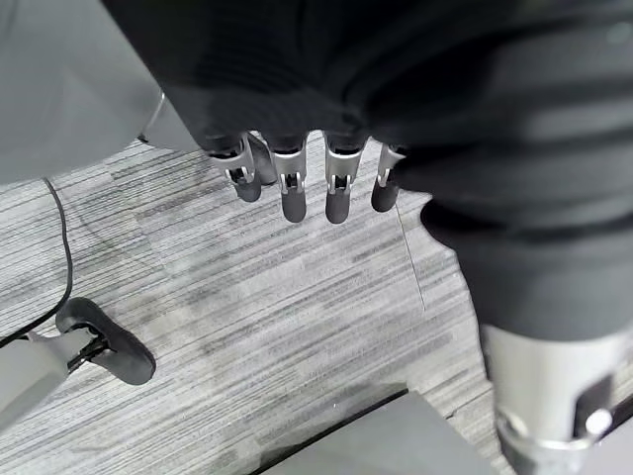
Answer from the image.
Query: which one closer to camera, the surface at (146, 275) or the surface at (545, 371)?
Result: surface at (545, 371)
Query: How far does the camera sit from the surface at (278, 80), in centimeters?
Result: 6.8
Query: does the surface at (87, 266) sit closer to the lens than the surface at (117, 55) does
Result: no
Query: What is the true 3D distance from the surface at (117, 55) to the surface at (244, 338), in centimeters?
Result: 46.0
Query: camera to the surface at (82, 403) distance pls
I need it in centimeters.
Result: 51.6
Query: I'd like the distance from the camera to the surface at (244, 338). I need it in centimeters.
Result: 55.0
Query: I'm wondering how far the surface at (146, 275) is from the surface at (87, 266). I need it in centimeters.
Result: 8.3
